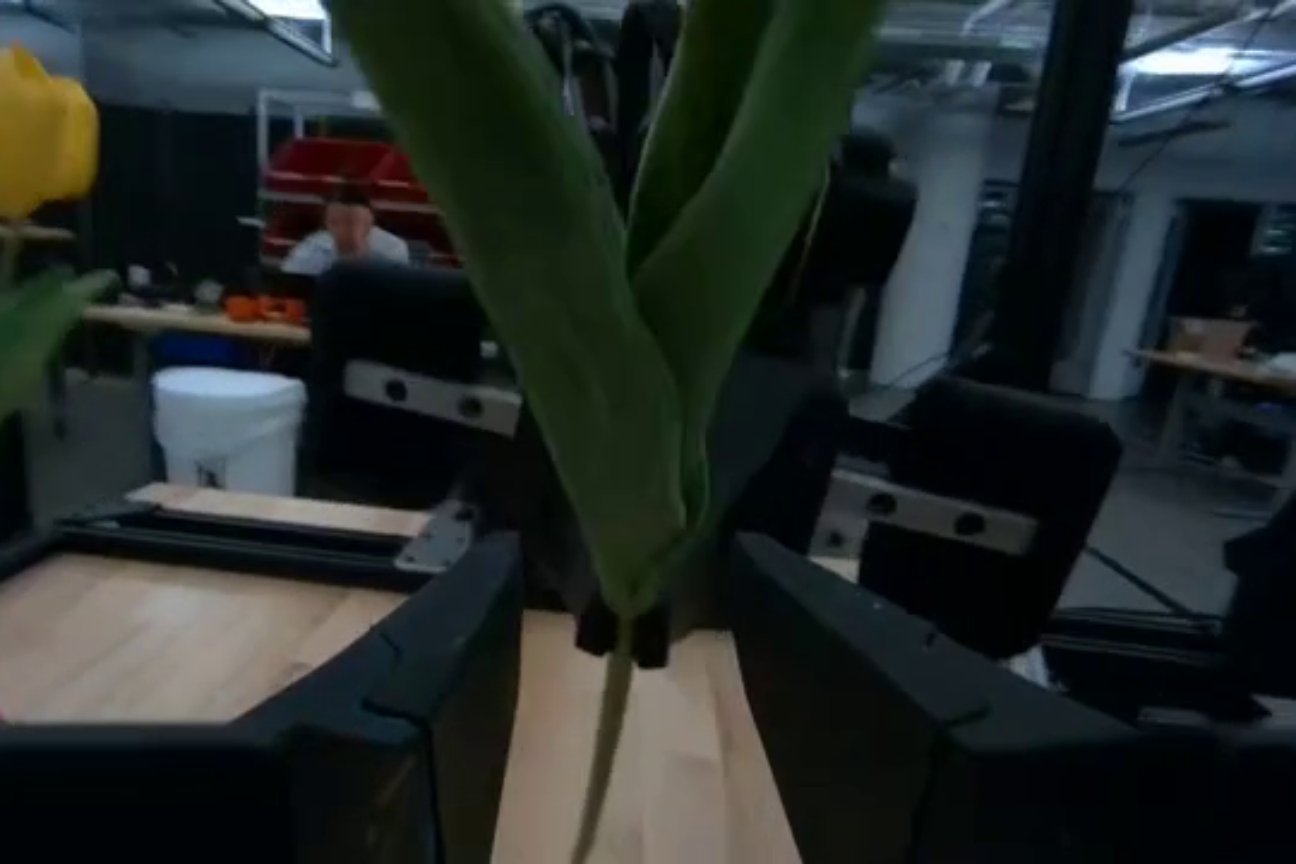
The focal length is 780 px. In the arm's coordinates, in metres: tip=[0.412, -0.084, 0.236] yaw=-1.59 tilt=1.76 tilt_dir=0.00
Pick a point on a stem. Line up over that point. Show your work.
Stem: pixel (622, 644)
Spot straight below the gripper: (635, 594)
Gap right in the image ≈ 0.000 m
Gap up in the image ≈ 0.004 m
Image right, in the arm's axes = (cos(yaw), sin(yaw)) = (cos(-1.59), sin(-1.59)) = (-0.019, -1.000)
Image up, in the arm's axes = (-sin(yaw), cos(yaw)) = (1.000, -0.019)
Move = gap right · image right + gap up · image up = 0.000 · (-0.019, -1.000) + 0.004 · (1.000, -0.019) = (0.004, 0.000) m
New position = tip + move = (0.412, -0.084) + (0.004, 0.000) = (0.416, -0.084) m
Distance to move = √(0.004² + 0.000²) = 0.004 m
Lined up before the move (within 0.02 m)? 0.004 < 0.02, so yes
